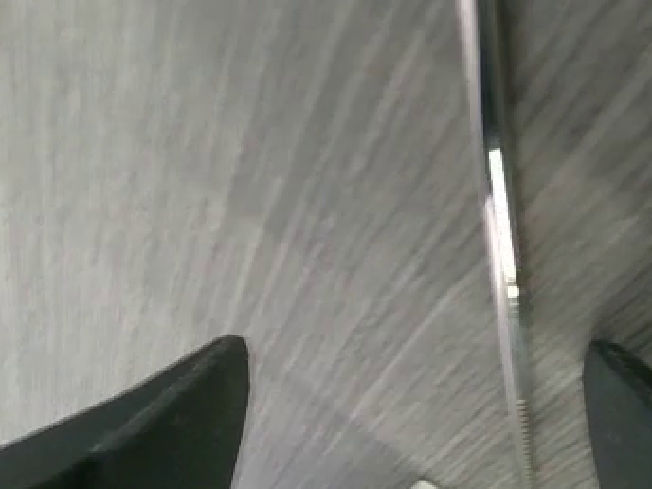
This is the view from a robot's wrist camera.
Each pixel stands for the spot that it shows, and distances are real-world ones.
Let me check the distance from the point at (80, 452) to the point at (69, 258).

15.7 cm.

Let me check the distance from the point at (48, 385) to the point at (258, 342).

14.5 cm.

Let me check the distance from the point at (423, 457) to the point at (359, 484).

3.6 cm.

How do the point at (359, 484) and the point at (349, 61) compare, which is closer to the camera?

The point at (349, 61).

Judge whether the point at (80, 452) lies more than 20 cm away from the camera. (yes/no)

No.

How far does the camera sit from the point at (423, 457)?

20.0 cm.

